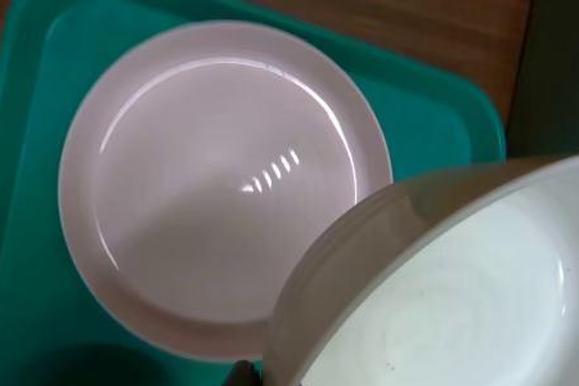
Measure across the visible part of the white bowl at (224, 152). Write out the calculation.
Actual span ≈ 18.0 cm
Edges: (109, 310), (308, 45)
Span in the image = √((308 - 109)² + (310 - 45)²) = 331 px
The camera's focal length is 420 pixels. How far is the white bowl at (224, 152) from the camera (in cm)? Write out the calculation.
Depth = focal length · actual span / span in the image = 420 · 18.0 / 331 = 22.8 cm
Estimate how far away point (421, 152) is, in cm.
27.3
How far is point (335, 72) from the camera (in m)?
0.235
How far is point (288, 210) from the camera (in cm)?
25.4
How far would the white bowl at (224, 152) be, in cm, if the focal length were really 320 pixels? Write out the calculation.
Depth = focal length · actual span / span in the image = 320 · 18.0 / 331 = 17.4 cm
